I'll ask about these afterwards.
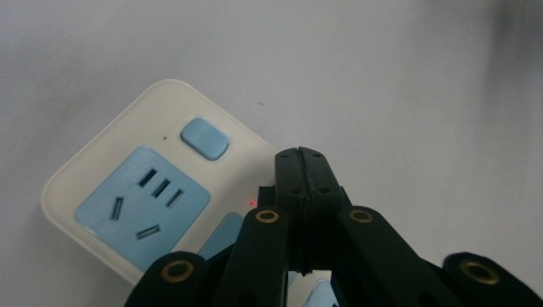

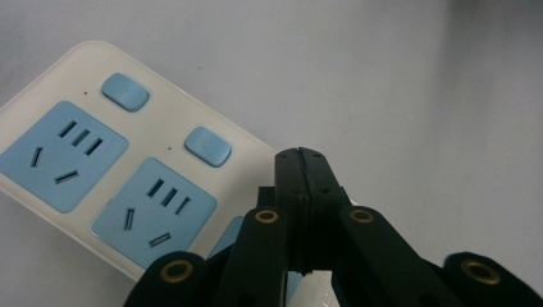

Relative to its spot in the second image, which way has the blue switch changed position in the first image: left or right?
right
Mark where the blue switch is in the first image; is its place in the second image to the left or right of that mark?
left
